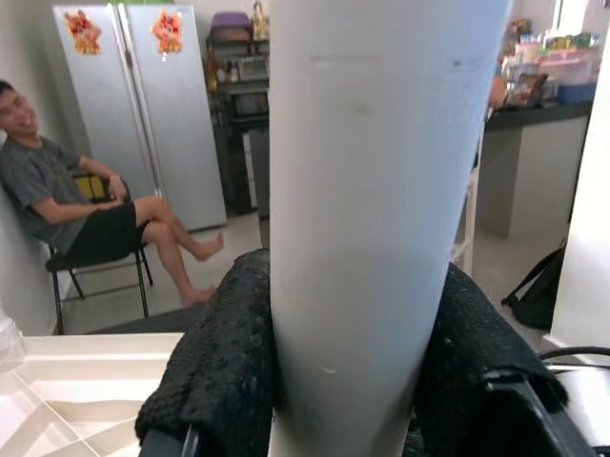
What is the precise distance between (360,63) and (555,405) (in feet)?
0.183

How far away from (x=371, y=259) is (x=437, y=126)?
0.021 metres

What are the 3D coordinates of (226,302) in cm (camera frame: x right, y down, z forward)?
(-1.4, 1.3, 6.6)

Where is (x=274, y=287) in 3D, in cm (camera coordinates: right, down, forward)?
(-0.6, 1.0, 6.5)

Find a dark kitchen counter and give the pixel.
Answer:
(530,118)

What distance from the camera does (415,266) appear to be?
0.188 ft

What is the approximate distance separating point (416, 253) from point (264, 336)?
0.090 feet

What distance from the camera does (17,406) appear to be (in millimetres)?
459

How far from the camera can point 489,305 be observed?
6.7 centimetres

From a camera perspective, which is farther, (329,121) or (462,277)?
(462,277)

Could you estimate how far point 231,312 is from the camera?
0.063 meters

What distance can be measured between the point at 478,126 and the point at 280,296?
0.132ft

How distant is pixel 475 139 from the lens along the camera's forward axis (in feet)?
0.187

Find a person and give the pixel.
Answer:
(68, 201)

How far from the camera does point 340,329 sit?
60 mm

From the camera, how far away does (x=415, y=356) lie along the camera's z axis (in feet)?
0.213

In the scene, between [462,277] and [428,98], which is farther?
[462,277]

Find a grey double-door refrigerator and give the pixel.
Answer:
(142, 105)

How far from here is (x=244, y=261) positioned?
0.079 m
